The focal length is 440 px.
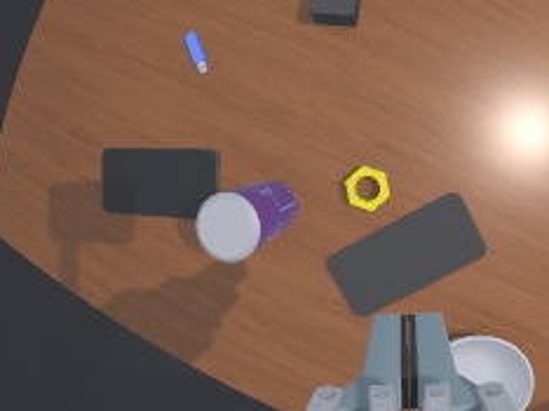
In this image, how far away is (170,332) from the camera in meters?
0.52

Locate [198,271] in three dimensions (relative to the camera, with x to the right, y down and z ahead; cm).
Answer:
(-8.8, 7.2, 49.4)

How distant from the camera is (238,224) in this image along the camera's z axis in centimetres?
32.8

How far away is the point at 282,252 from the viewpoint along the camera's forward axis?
46.3 cm

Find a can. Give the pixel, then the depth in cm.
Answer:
(245, 219), 32.6 cm

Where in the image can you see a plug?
(198, 52)

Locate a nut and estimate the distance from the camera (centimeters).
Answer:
(357,198), 41.4 centimeters

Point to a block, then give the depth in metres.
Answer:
(336, 1), 0.378 metres

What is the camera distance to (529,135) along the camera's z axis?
1.243 ft

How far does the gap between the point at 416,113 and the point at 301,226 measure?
16.3 cm

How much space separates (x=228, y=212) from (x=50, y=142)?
1.144ft

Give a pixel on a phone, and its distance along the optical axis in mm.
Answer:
[407, 254], 420 mm

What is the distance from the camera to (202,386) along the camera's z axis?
1.35 m

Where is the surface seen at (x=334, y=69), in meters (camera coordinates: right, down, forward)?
(0.055, -0.137, 0.426)

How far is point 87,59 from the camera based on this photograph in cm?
50.6

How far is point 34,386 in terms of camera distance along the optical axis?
1.61 metres

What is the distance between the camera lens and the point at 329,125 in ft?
1.42
